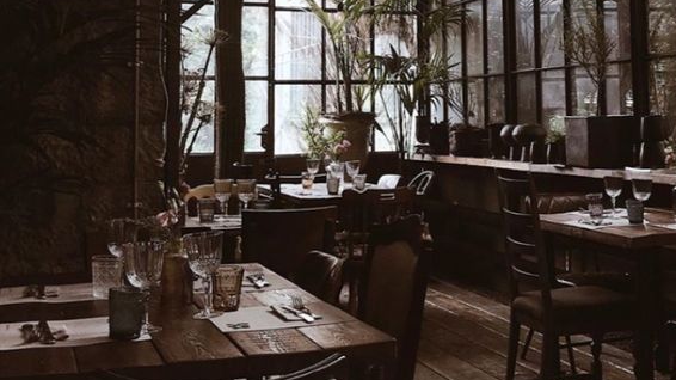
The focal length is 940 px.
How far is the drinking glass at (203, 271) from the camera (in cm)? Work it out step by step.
Opposite edges: (204, 230), (204, 313)
Real size ≈ 22.4 cm
Size in the image = 313 - 230 = 83 px
Distance from the camera = focal length × real size / size in the image = 940 × 22.4 / 83 = 253.7 cm
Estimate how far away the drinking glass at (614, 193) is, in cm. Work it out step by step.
Opposite edges: (612, 174), (612, 213)
Real size ≈ 19.5 cm
Size in the image = 213 - 174 = 39 px
Distance from the camera = focal length × real size / size in the image = 940 × 19.5 / 39 = 470.0 cm
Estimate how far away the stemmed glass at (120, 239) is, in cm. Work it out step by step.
Opposite edges: (123, 217), (119, 258)
Real size ≈ 11.8 cm
Size in the image = √((123 - 119)² + (258 - 217)²) = 41 px
Distance from the camera = focal length × real size / size in the image = 940 × 11.8 / 41 = 270.5 cm
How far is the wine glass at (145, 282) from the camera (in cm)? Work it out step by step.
Opposite edges: (149, 239), (148, 328)
Real size ≈ 22.7 cm
Size in the image = √((149 - 148)² + (328 - 239)²) = 89 px
Distance from the camera = focal length × real size / size in the image = 940 × 22.7 / 89 = 239.8 cm
